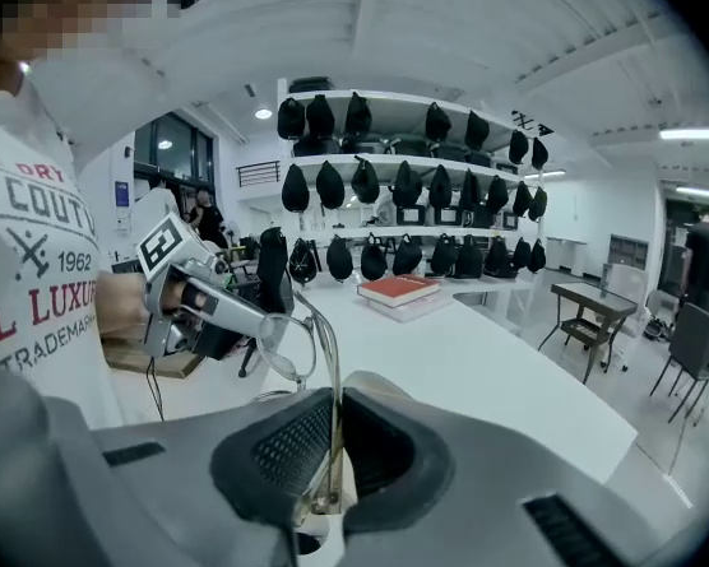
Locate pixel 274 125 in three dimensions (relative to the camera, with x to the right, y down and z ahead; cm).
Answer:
(-234.4, -485.7, 464.8)

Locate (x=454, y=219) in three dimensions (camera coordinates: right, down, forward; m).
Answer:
(0.733, -0.466, 1.300)

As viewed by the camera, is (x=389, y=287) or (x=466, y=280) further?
(x=466, y=280)

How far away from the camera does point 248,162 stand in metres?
5.162

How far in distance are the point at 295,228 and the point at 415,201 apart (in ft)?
2.298

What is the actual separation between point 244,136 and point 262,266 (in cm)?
634.8

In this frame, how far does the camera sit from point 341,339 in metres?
0.459

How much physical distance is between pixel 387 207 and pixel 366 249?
379 millimetres

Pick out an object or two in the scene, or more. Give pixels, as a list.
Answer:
- glasses (288, 351)

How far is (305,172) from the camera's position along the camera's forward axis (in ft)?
3.358

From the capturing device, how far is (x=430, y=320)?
0.543 m

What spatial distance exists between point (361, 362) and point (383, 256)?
2.604 feet

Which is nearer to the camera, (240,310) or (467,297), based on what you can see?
(240,310)

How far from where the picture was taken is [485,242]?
4.105ft

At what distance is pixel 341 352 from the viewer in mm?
410

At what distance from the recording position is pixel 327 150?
1.061 meters

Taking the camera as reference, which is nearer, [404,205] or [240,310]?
[240,310]

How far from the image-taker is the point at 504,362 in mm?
340
